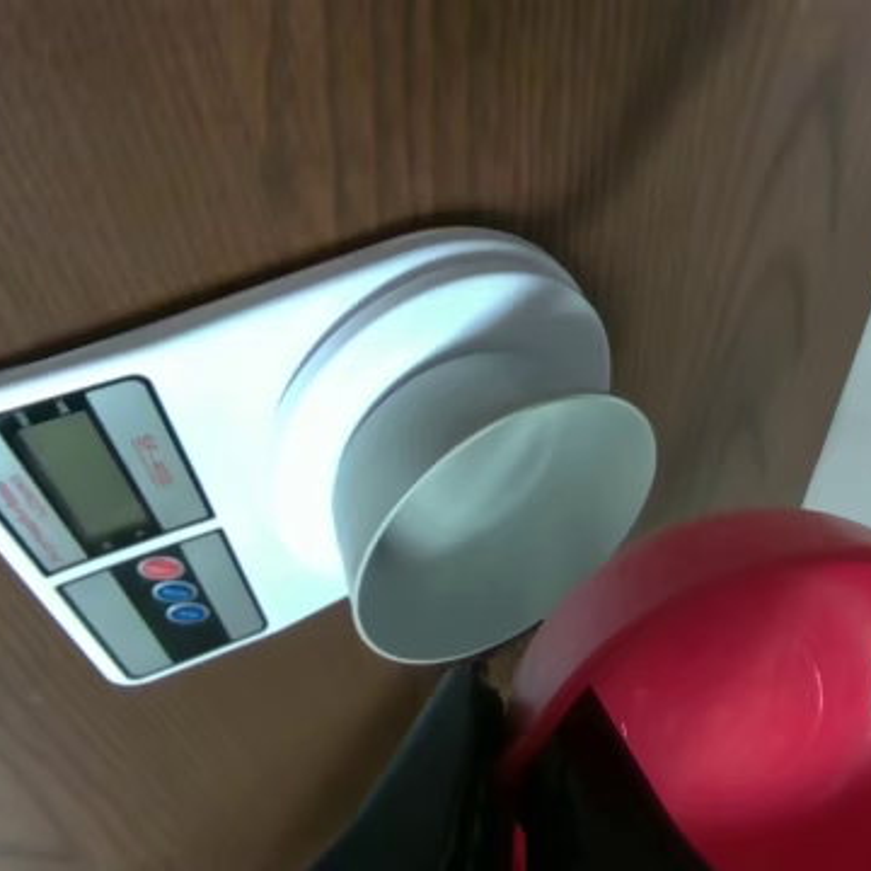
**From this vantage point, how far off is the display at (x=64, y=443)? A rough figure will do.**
226 millimetres

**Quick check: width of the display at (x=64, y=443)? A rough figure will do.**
21 millimetres

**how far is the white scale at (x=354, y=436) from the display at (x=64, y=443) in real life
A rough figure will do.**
83 millimetres

